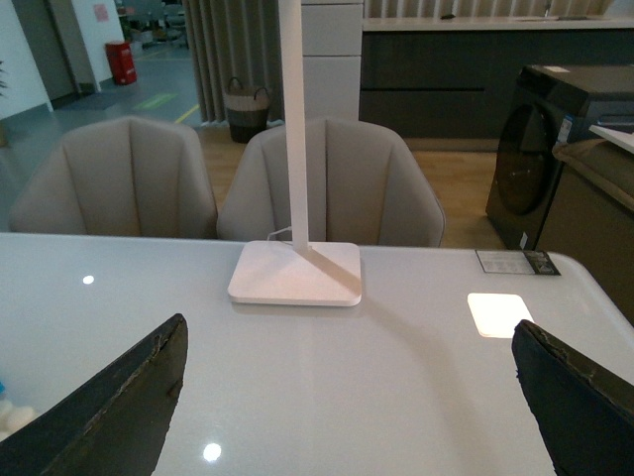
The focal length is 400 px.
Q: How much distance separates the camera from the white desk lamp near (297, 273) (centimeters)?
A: Depth: 68.3 centimeters.
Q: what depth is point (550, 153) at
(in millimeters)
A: The depth is 1678 millimeters.
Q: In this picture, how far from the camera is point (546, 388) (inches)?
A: Somewhere near 3.4 inches.
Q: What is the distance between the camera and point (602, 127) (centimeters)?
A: Depth: 147.3 centimeters.
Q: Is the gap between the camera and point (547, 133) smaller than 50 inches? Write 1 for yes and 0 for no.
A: 0
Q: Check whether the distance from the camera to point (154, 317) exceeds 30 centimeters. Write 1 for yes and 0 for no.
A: 1
